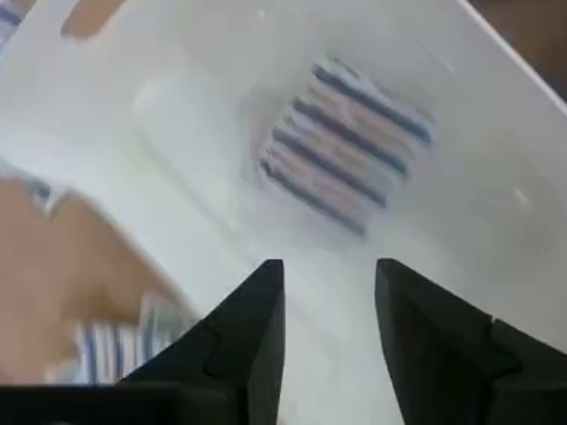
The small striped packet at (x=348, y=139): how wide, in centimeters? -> 6.0 cm
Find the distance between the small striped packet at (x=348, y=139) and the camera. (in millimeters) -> 210 mm
